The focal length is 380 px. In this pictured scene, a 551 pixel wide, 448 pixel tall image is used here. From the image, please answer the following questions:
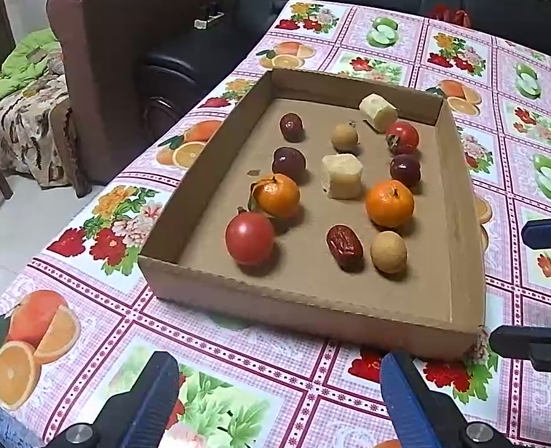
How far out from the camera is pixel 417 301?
9.10 inches

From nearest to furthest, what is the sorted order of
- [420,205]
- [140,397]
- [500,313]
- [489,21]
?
[140,397]
[500,313]
[420,205]
[489,21]

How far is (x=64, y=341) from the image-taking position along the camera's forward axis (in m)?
0.207

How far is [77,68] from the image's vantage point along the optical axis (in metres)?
1.151

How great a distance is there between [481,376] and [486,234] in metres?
0.132

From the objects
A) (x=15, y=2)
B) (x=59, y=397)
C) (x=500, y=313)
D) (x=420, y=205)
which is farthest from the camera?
(x=15, y=2)

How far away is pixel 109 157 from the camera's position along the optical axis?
142.2 centimetres

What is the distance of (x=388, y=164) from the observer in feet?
1.106

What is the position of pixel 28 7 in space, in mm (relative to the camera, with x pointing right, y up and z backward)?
(-1949, 1781, -2180)

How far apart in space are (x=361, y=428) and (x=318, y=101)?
354 millimetres

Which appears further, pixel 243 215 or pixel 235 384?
pixel 243 215

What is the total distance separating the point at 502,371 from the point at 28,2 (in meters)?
3.414

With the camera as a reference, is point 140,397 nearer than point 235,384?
Yes

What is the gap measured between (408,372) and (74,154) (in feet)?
5.396

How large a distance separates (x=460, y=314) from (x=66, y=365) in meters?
0.246

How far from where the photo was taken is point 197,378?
7.63 inches

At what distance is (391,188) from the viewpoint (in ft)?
0.864

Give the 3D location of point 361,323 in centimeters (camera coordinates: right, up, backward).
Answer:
(4.6, -5.2, -19.2)

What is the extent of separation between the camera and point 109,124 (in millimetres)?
1335

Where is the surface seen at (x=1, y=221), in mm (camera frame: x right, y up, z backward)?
(-1317, 42, -1480)

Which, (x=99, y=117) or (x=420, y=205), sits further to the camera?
(x=99, y=117)

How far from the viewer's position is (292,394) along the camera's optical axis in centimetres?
18.9

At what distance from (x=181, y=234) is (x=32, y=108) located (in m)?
1.634
